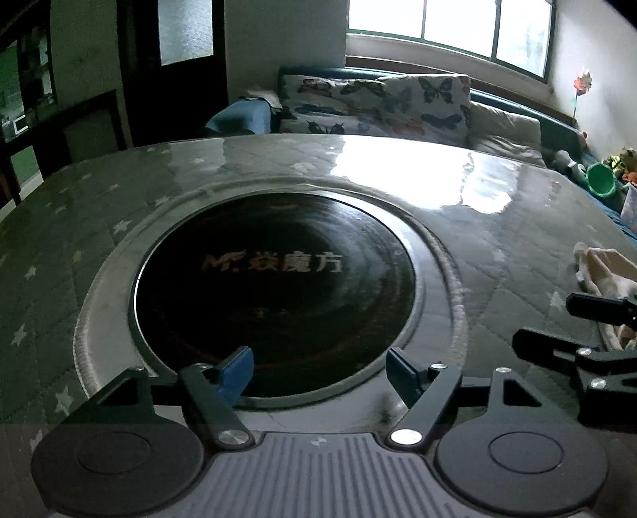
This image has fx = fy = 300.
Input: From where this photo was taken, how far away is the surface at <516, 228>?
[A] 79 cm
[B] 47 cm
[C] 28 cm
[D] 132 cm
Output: C
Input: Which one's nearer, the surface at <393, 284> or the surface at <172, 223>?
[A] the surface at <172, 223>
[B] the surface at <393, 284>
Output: B
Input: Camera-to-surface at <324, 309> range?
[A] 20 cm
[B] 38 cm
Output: A
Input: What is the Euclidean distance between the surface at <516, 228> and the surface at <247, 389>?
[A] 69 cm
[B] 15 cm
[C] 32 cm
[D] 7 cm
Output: C
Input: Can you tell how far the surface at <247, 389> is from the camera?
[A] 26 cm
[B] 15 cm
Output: B
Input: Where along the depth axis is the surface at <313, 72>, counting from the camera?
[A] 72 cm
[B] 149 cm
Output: B
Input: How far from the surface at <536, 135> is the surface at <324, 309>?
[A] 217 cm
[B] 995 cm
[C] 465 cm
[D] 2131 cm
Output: A
